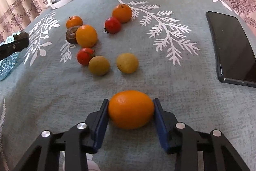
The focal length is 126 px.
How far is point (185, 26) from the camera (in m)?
0.193
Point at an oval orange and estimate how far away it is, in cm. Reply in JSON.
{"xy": [131, 109], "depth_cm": 9.6}
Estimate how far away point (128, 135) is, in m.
0.108
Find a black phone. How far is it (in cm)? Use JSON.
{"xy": [233, 49], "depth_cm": 13.7}
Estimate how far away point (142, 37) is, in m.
0.193
